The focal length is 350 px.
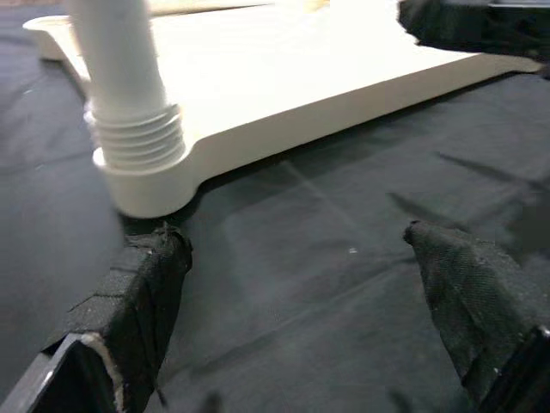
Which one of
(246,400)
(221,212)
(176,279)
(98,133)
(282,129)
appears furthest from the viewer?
(282,129)

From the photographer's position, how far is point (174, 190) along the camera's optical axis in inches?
8.25

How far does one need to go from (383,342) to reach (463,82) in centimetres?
31.5

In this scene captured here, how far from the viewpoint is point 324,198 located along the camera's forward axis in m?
0.230

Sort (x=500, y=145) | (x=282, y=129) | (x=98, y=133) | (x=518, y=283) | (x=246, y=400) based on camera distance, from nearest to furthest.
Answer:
1. (x=518, y=283)
2. (x=246, y=400)
3. (x=98, y=133)
4. (x=282, y=129)
5. (x=500, y=145)

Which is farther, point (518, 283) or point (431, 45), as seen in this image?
point (431, 45)

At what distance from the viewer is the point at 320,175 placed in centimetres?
24.9

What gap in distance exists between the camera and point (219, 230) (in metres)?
0.205

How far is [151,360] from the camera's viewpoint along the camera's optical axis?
0.077 meters

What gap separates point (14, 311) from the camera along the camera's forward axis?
0.161 m

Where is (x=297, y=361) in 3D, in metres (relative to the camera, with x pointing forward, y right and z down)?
(0.149, 0.009, 0.066)

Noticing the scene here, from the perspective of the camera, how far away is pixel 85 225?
0.675 feet

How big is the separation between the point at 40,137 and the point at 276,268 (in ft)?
0.746

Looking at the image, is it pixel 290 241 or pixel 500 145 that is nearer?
pixel 290 241

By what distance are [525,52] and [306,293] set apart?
0.492 feet

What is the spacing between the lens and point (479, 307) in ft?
0.230

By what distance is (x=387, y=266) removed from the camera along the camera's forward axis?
0.621 ft

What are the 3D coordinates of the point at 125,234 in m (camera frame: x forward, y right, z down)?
(0.201, -0.088, 0.016)

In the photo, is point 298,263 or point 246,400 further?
point 298,263

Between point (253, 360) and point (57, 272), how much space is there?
0.371 ft

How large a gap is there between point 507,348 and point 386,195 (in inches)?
7.05

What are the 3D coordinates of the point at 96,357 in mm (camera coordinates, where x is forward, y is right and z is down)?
(61, -32, 26)

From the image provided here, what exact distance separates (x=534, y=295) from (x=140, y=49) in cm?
17.2
